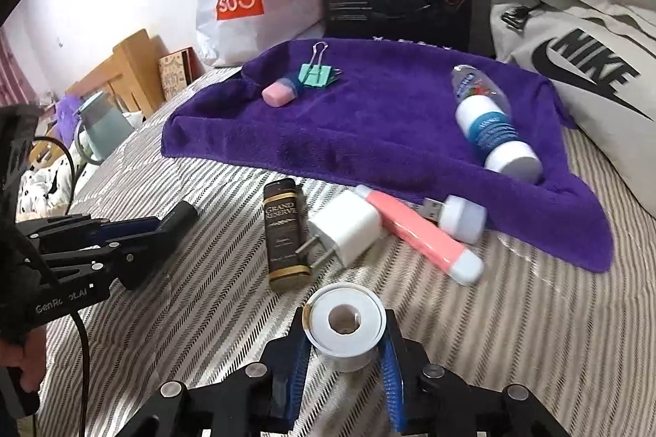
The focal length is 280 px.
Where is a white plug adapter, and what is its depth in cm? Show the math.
Position in the image: (344, 231)
Edge pixels: (317, 211), (359, 255)
Size in pixels = √((359 − 317)² + (255 − 211)²) = 61 px
Physical size ≈ 3.1 cm
Depth = focal length × physical size / size in pixels = 280 × 3.1 / 61 = 14.2 cm
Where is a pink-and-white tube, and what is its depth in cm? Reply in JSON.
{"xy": [422, 236], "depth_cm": 14.4}
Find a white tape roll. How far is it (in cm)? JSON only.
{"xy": [346, 328], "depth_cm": 10.2}
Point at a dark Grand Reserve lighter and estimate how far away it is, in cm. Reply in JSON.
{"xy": [284, 236], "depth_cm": 15.7}
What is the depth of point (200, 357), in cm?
13.0
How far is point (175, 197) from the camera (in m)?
0.209
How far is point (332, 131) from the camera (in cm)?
16.1
